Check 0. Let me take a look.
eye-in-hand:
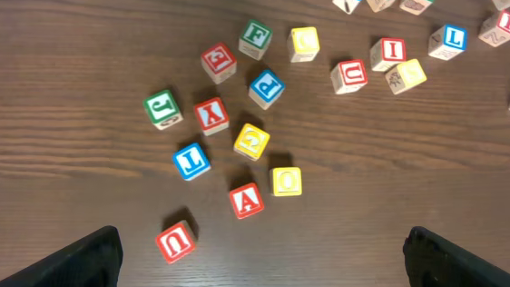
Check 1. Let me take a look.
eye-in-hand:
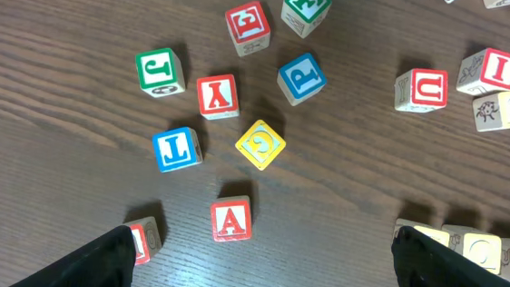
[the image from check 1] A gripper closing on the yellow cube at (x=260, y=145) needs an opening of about 3.0 cm.
